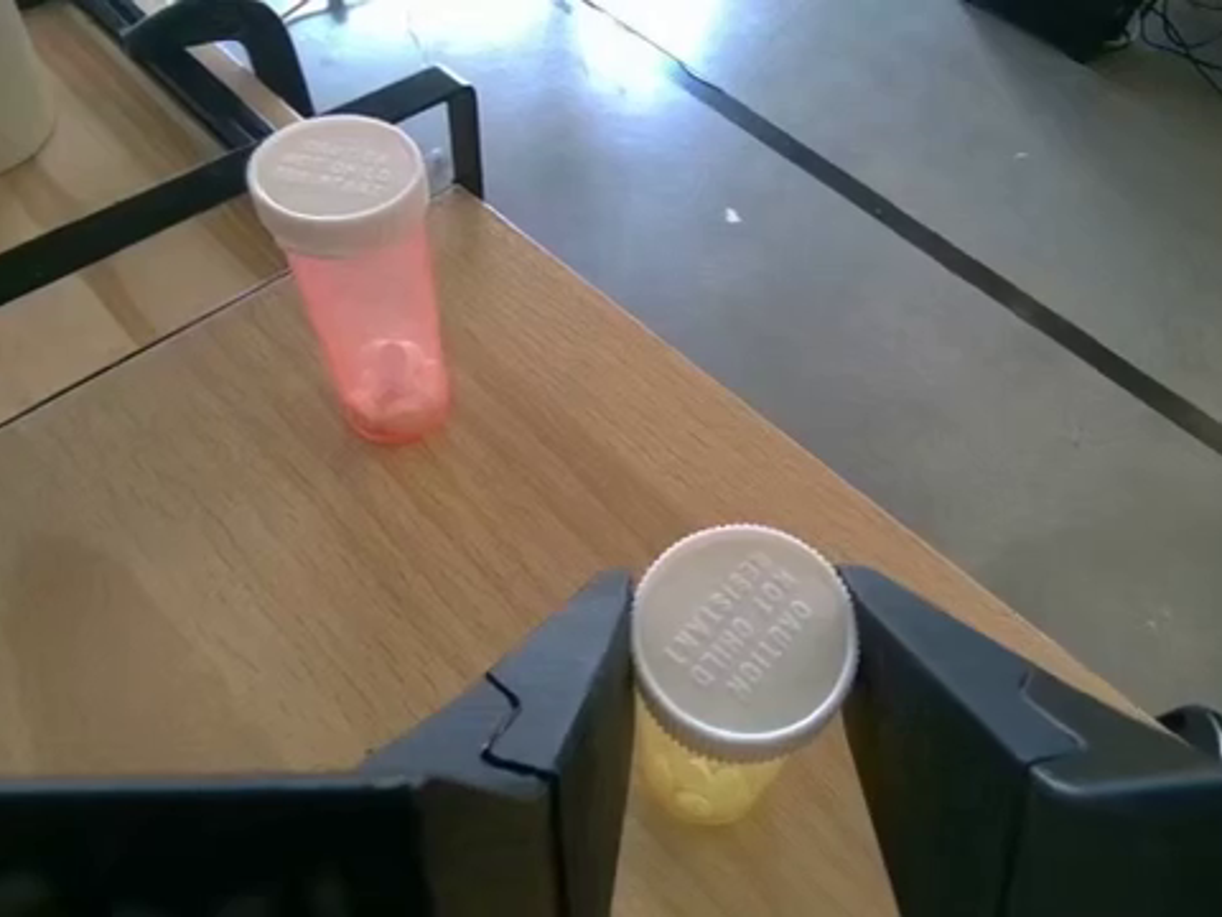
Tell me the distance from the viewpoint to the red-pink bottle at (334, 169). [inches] Its depth is about 5.0 in.
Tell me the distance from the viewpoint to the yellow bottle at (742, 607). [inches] Its depth is about 3.8 in.
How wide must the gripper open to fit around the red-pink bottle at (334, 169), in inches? 1.0 in or so.
